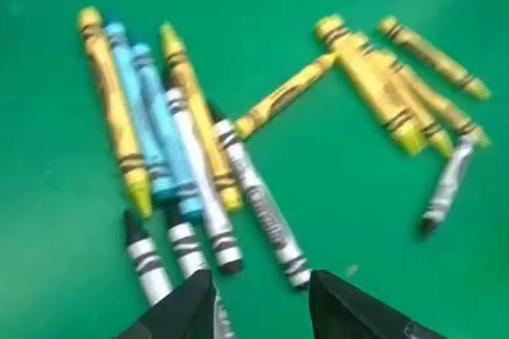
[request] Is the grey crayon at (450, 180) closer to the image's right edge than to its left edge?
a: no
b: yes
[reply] b
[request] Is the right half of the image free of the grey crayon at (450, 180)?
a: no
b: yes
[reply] a
